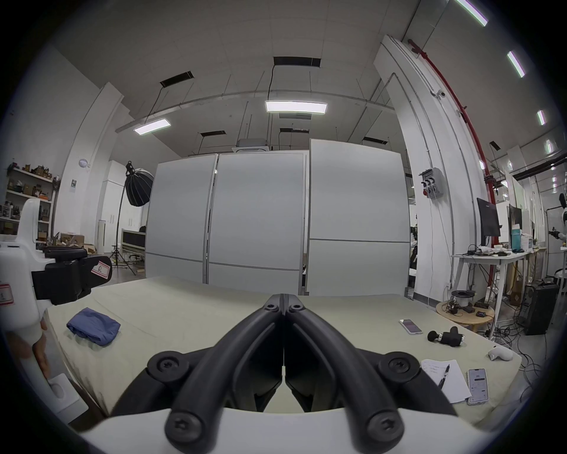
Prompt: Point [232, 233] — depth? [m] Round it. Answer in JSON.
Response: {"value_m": 1.6}

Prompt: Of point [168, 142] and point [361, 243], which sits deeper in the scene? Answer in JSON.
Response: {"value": "point [168, 142]"}

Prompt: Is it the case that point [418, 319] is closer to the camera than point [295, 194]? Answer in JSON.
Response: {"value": true}

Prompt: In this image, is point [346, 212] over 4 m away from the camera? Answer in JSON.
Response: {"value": false}

